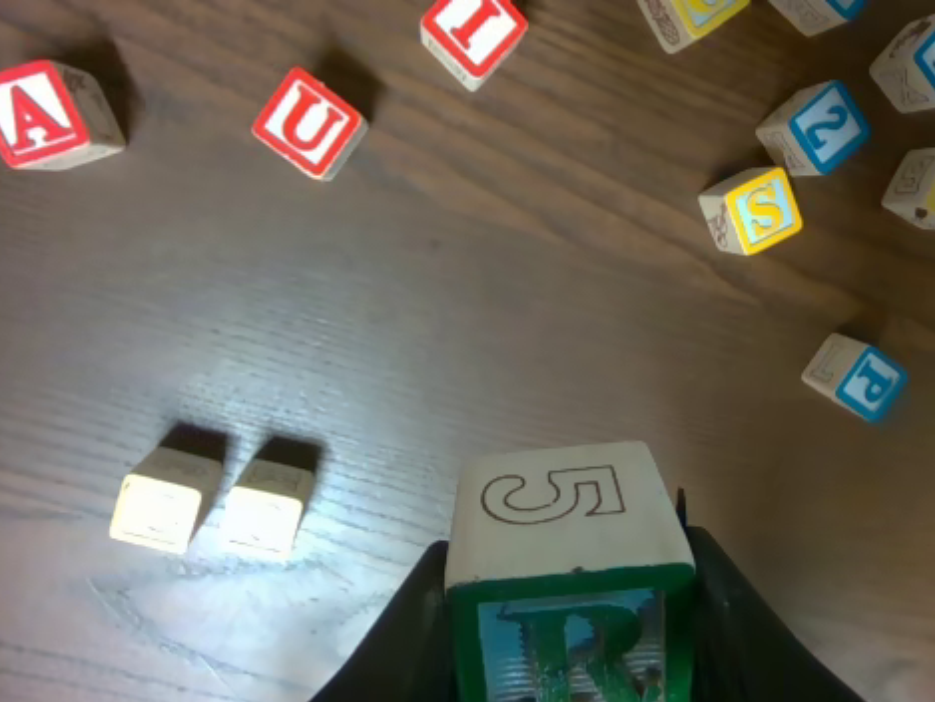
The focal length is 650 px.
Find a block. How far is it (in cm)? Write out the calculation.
Pixel: (571, 557)
Endpoints: (445, 580), (694, 580)
Apparent size = 694 - 445 = 249 px
Real size ≈ 3.0 cm
Distance from the camera = focal length × real size / apparent size = 650 × 3.0 / 249 = 7.8 cm
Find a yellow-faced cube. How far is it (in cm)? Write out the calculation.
Pixel: (748, 202)
Endpoints: (710, 227), (792, 196)
Apparent size = √((792 - 710)² + (227 - 196)²) = 88 px
Real size ≈ 3.7 cm
Distance from the camera = focal length × real size / apparent size = 650 × 3.7 / 88 = 27.3 cm
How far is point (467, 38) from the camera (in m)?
0.243
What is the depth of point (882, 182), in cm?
32.2
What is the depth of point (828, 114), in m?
0.276
